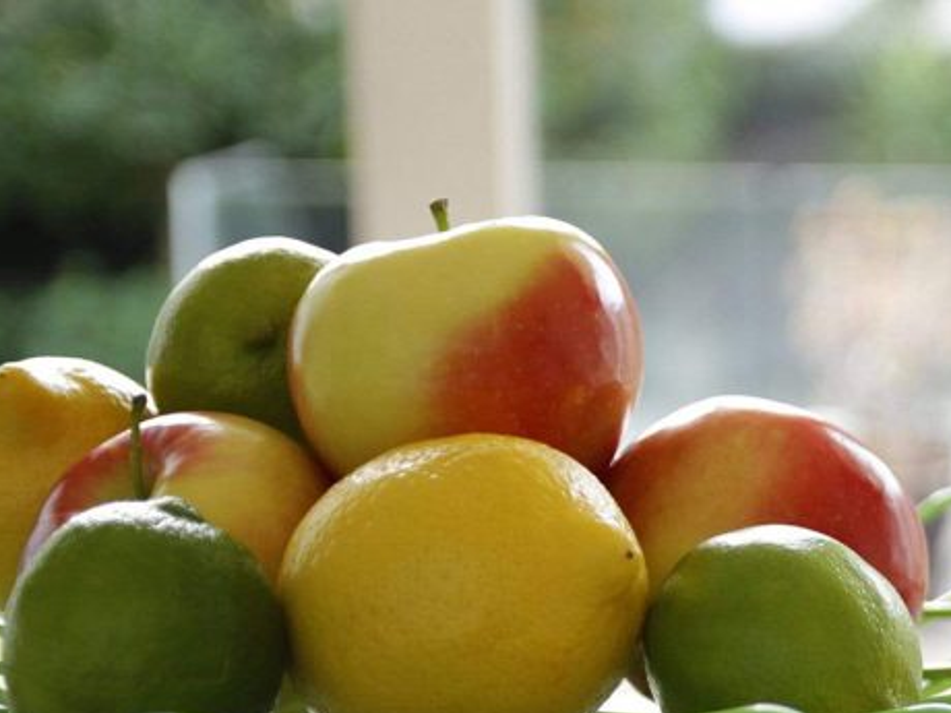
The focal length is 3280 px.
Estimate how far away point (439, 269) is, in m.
0.744
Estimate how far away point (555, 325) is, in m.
0.743
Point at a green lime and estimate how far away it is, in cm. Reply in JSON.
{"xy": [139, 635], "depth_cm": 64.5}
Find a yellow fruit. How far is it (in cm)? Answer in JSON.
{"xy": [462, 596], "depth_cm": 66.2}
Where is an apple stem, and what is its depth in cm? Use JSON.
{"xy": [137, 447], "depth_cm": 70.5}
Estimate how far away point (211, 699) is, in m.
0.654
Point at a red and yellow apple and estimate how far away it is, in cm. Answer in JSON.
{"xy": [468, 344], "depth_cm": 73.5}
